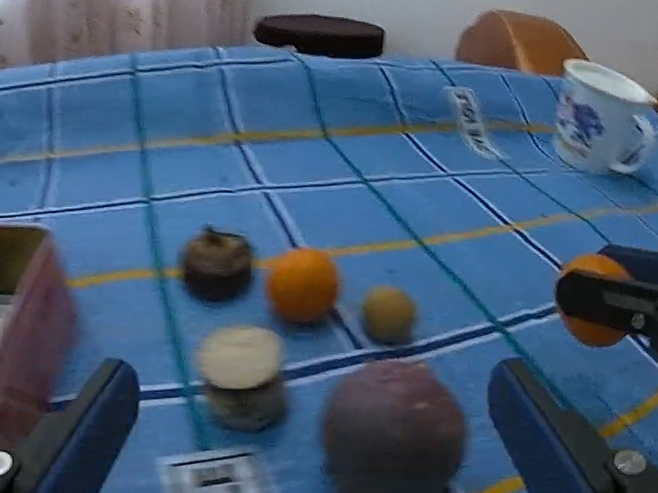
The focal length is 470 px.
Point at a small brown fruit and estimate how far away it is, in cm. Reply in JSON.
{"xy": [389, 314], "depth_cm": 21.1}
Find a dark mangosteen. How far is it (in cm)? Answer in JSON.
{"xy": [216, 259], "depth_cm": 22.8}
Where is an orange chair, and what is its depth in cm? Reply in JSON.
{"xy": [520, 46], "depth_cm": 127.3}
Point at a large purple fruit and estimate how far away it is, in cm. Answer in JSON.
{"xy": [392, 428], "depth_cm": 13.2}
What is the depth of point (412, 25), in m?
2.304
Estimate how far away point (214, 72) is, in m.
0.397
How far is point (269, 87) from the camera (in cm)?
40.3
